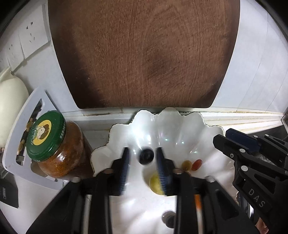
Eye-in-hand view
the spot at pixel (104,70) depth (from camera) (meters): 0.138
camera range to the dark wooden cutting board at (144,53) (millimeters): 123
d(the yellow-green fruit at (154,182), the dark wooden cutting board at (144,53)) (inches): 7.5
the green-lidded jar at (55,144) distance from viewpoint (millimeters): 102
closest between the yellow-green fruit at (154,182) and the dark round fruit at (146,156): dark round fruit
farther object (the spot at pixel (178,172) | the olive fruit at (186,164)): olive fruit at (186,164)
